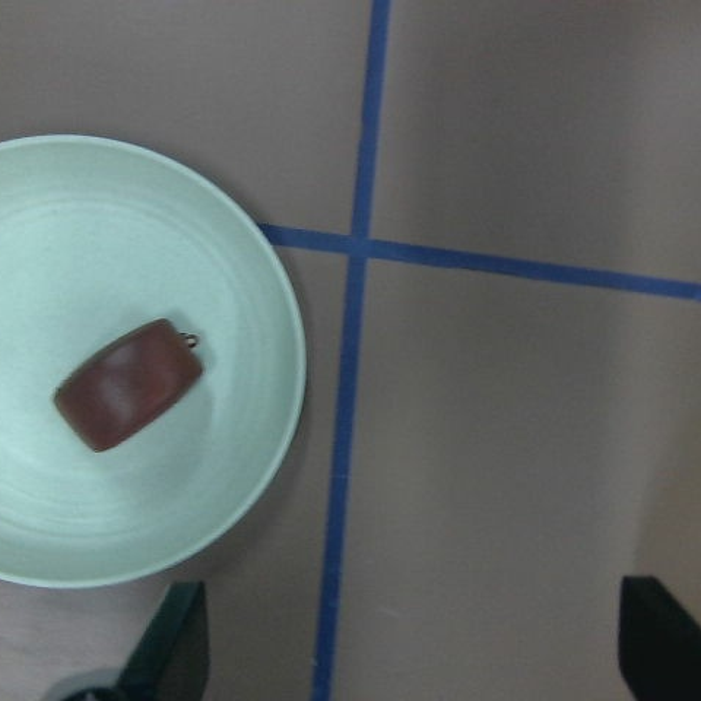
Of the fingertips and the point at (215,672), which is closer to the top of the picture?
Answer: the fingertips
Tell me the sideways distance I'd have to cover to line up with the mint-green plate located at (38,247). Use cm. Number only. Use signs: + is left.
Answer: +16.0
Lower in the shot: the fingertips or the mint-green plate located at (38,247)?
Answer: the fingertips
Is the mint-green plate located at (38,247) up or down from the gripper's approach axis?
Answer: up
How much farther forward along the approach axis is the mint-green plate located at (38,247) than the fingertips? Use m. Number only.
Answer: 0.164
